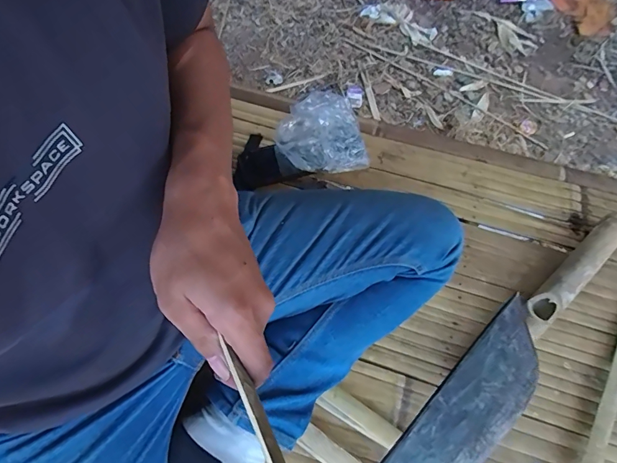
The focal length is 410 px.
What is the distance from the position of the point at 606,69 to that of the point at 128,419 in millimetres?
2242

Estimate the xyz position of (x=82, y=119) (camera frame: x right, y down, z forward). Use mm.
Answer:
(-127, -63, 223)

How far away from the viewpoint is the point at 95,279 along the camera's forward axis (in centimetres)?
28.7

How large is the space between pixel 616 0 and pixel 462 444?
271.9 centimetres

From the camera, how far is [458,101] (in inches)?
67.95

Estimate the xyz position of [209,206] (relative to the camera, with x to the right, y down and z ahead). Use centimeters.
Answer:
(-6.7, -1.7, 27.1)

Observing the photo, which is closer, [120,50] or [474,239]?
[120,50]

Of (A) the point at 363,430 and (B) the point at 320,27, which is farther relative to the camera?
(B) the point at 320,27

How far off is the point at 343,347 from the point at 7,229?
0.405 meters

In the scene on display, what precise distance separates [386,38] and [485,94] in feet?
1.681

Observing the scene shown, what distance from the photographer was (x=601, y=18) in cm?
193.9

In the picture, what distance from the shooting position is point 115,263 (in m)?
0.294

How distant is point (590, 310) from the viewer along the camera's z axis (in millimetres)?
668

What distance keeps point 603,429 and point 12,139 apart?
0.735m

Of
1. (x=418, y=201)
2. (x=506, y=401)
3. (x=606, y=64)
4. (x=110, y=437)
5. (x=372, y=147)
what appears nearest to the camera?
(x=506, y=401)

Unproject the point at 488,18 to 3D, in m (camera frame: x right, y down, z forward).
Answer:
(0.848, -1.008, 1.985)

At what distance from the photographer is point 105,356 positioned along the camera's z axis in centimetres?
35.1

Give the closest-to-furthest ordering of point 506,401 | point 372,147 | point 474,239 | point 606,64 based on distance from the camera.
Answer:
1. point 506,401
2. point 474,239
3. point 372,147
4. point 606,64

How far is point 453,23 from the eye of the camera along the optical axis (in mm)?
1960

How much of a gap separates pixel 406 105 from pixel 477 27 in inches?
24.39

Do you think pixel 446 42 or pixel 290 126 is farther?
pixel 446 42

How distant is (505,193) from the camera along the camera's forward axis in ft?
2.540

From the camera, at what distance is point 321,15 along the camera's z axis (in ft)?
6.435
